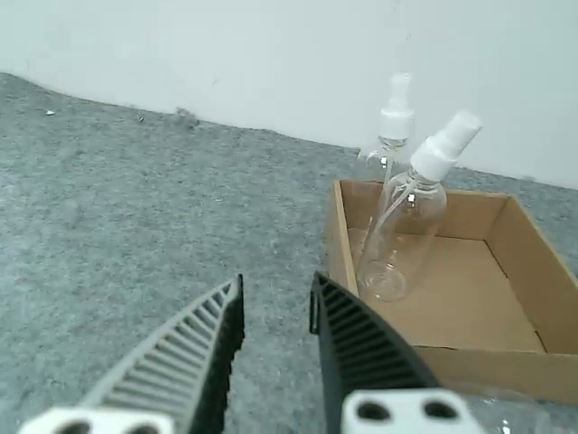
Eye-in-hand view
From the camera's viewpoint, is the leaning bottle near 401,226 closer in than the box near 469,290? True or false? True
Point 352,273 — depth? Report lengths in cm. ~24.0cm
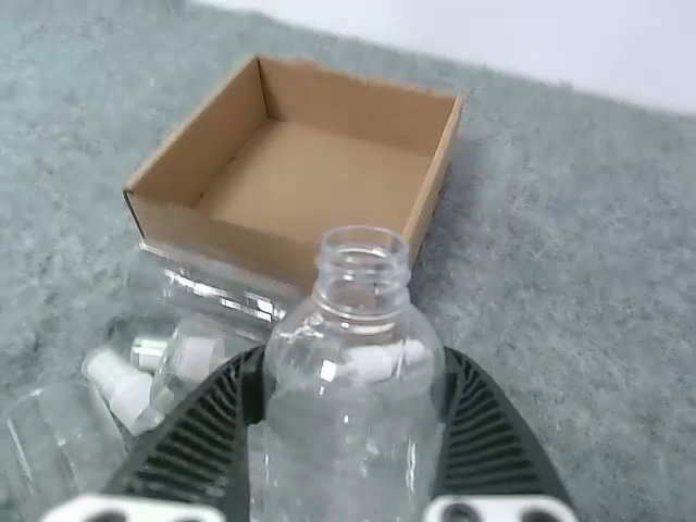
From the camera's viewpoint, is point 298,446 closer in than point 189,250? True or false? True
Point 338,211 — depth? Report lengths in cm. ~32.1cm
